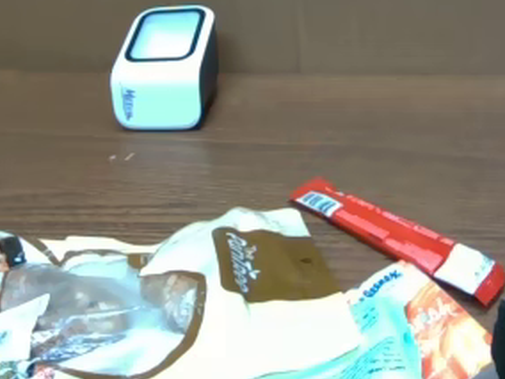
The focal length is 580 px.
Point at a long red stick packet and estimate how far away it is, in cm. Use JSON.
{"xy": [445, 258], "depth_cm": 34.3}
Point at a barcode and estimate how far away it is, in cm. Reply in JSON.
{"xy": [315, 200], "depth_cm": 42.2}
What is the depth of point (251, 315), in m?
0.293
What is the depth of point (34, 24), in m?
0.777
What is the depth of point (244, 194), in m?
0.456
